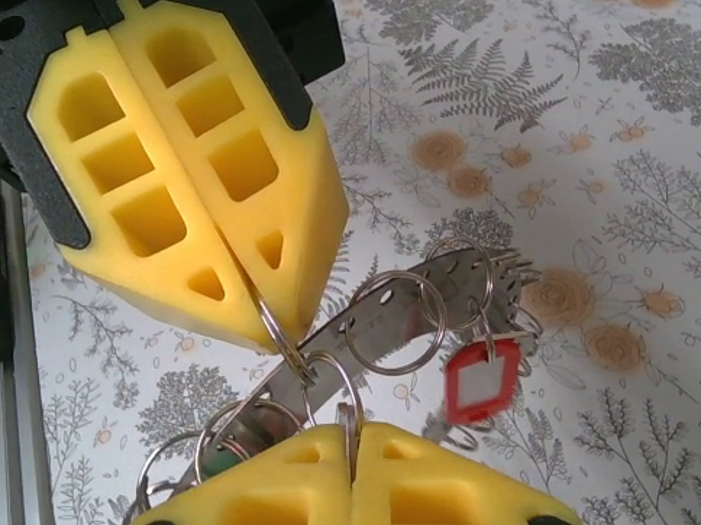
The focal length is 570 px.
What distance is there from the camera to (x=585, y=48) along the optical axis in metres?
0.449

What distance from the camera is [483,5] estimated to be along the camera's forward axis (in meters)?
0.516

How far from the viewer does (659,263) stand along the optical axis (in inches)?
12.80

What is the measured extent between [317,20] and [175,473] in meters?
0.264

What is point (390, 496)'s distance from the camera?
7.0 cm

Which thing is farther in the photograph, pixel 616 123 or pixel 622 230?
pixel 616 123

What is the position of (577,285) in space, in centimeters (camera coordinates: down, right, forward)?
(1.3, 13.1, 32.9)

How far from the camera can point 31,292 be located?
1.412 ft

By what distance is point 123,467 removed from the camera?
0.326 m

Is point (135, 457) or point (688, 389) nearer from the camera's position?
point (688, 389)

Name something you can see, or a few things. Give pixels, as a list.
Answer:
- thin wire ring (281,340)

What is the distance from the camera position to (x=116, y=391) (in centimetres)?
35.7

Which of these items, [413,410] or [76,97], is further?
[413,410]

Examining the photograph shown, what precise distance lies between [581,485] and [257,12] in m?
0.258

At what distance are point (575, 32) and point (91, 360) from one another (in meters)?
0.451

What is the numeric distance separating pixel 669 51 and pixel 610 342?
0.258m

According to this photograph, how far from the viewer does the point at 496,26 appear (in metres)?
0.492

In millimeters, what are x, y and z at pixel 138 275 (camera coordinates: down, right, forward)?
(2, -36, 94)
